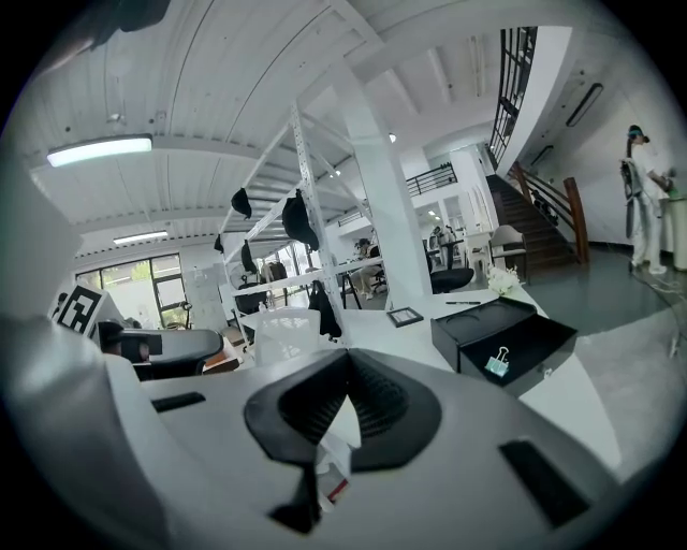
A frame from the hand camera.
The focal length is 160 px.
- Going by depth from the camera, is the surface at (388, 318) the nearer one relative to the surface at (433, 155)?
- yes
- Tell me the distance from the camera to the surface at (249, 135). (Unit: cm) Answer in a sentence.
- The estimated depth of the surface at (249, 135) from the camera is 148.2 cm.
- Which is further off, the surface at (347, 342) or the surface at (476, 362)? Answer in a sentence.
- Measured from the camera, the farther of the surface at (347, 342) and the surface at (476, 362) is the surface at (347, 342).
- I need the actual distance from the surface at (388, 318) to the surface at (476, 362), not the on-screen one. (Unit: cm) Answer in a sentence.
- The Euclidean distance from the surface at (388, 318) to the surface at (476, 362) measures 42.9 cm.
